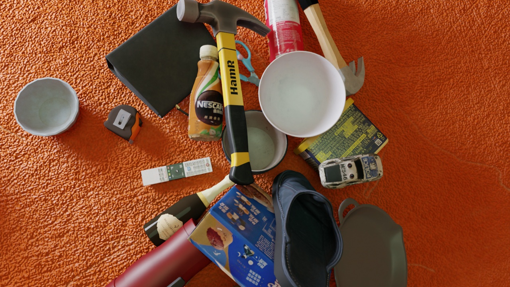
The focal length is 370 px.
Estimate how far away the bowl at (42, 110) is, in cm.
64.7
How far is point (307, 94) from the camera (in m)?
0.59
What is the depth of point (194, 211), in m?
0.61
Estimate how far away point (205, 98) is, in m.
0.61
